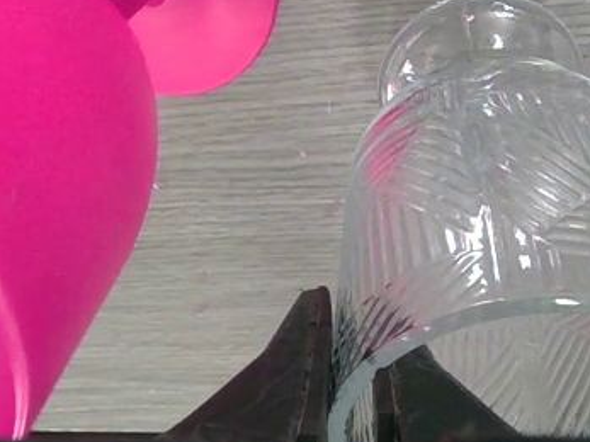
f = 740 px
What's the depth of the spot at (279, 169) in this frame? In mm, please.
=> Estimated at 256mm.
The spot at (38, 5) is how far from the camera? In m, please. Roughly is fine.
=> Somewhere near 0.11m.
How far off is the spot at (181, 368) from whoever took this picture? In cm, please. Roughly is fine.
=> Maybe 31cm.
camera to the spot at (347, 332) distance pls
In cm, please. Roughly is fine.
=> Maybe 11cm.
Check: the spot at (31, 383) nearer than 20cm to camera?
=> yes
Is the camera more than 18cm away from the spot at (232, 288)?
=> yes
